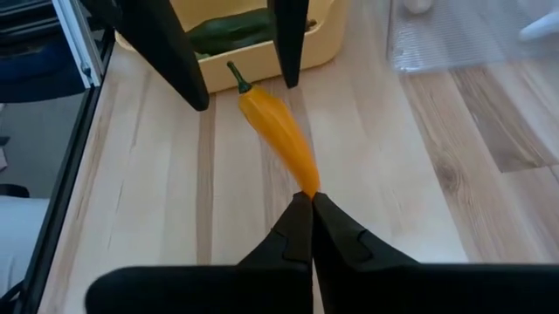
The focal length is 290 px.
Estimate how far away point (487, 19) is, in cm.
27.3
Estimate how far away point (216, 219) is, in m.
0.228
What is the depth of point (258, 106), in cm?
10.4
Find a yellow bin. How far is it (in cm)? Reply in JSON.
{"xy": [323, 48], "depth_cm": 25.7}
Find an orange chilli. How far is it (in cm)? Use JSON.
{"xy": [279, 142], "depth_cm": 10.6}
